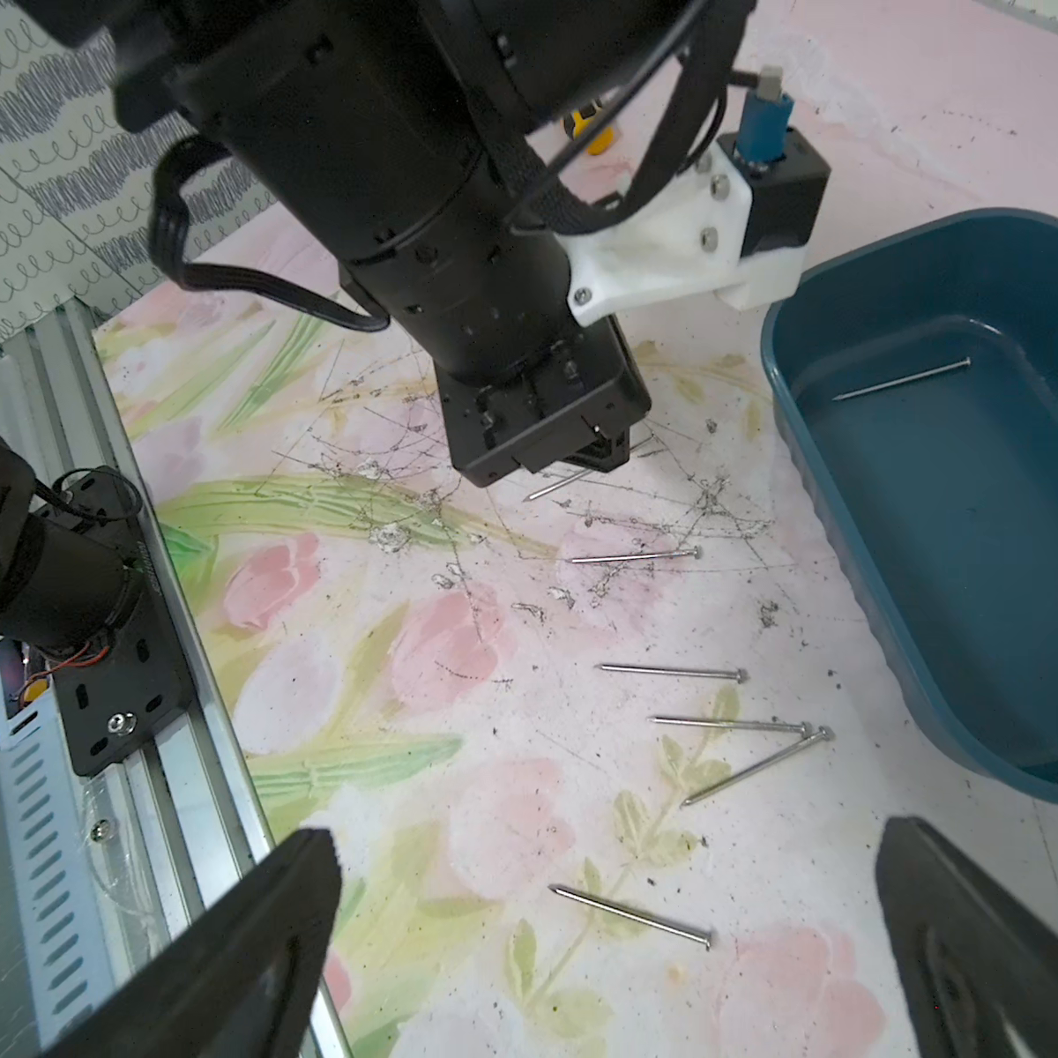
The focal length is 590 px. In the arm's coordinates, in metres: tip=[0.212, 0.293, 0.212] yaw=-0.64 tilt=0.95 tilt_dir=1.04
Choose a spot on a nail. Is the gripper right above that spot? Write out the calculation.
Nail: pixel (659, 923)
Spot straight below the gripper: (671, 851)
Gap right in the picture ~ -0.007 m
Gap up in the picture ~ -0.026 m
Picture right, in the arm's axes = (cos(yaw), sin(yaw)) = (cos(-0.64), sin(-0.64)) = (0.802, -0.597)
Picture up, in the arm's axes = (-sin(yaw), cos(yaw)) = (0.597, 0.802)
Move = gap right * picture right + gap up * picture up = -0.007 * (0.802, -0.597) + (-0.026) * (0.597, 0.802) = (-0.021, -0.017) m
Goal = tip + move = (0.212, 0.293) + (-0.021, -0.017) = (0.191, 0.276) m
Distance to move = sqrt((-0.021)**2 + (-0.017)**2) = 0.027 m
Lined up (within 0.02 m)? 0.027 >= 0.02, so no
